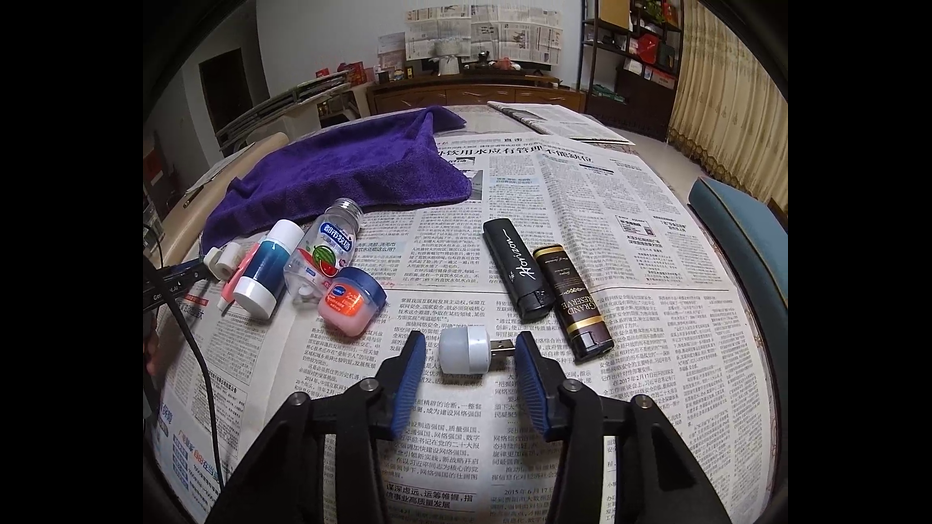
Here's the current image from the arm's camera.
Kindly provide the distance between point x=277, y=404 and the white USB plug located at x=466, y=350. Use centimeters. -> 12 centimetres.
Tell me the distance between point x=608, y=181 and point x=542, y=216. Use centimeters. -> 12 centimetres.
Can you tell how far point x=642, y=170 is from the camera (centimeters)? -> 27 centimetres.
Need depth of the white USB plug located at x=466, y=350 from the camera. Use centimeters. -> 11 centimetres.
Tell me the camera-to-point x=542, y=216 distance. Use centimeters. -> 20 centimetres.
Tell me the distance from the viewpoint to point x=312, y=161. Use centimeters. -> 32 centimetres.
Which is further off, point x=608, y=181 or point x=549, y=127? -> Point x=549, y=127.
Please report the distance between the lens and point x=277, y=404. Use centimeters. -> 10 centimetres.
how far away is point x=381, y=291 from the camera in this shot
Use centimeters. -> 14 centimetres.
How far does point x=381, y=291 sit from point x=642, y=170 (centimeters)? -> 36 centimetres.
